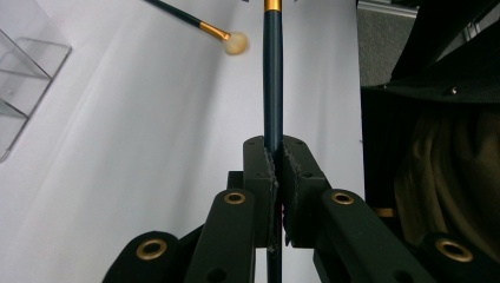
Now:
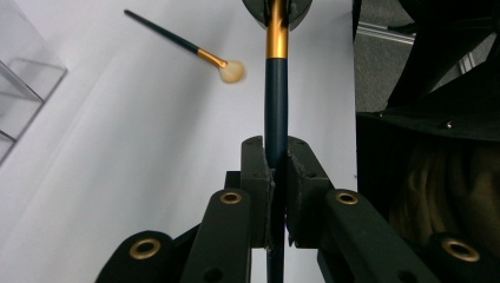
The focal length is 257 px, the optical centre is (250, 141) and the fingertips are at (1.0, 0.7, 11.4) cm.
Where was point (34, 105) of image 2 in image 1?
[43, 83]
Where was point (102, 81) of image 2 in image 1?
[107, 58]
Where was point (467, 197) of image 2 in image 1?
[473, 161]
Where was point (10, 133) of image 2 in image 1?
[22, 110]
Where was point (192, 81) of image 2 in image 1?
[197, 55]
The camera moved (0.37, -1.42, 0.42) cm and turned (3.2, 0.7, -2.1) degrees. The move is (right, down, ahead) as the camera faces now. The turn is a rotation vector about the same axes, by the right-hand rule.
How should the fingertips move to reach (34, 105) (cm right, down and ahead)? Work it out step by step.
In image 1: (43, 83)
Lens distortion: small
Corrected for the turn = (43, 83) rotated by (-3.2, -0.7, 2.1) degrees = (42, 90)
Parallax in y = 90 - 105 = -15 px
Pixels from centre = 90 - 141 = -51 px
Depth = (focal length × move down - pixels from centre × move ahead) / parallax = (257 × (-1.42) - (-51) × 0.42) / (-15) = (-364.94 - (-21.42)) / (-15) = -343.52 / (-15) = 22.9 cm
Right of the camera ≈ -19.4 cm
Down from the camera ≈ -3.3 cm
From the fingertips = (right, down, depth) - fingertips = (-19.4, -3.3, 22.9) - (1.0, 0.7, 11.4) = (-20.4, -4.0, 11.5) cm
Between the fingers? no
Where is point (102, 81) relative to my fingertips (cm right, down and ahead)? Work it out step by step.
In image 1: (107, 58)
Lens distortion: small
Corrected for the turn = (107, 58) rotated by (-3.2, -0.7, 2.1) degrees = (108, 68)
Parallax in y = 68 - 81 = -13 px
Pixels from centre = 68 - 141 = -73 px
Depth = (focal length × move down - pixels from centre × move ahead) / parallax = (257 × (-1.42) - (-73) × 0.42) / (-13) = (-364.94 - (-30.66)) / (-13) = -334.28 / (-13) = 25.7 cm
Right of the camera ≈ -15.0 cm
Down from the camera ≈ -6.0 cm
From the fingertips = (right, down, depth) - fingertips = (-15.0, -6.0, 25.7) - (1.0, 0.7, 11.4) = (-16.0, -6.7, 14.3) cm
Between the fingers? no
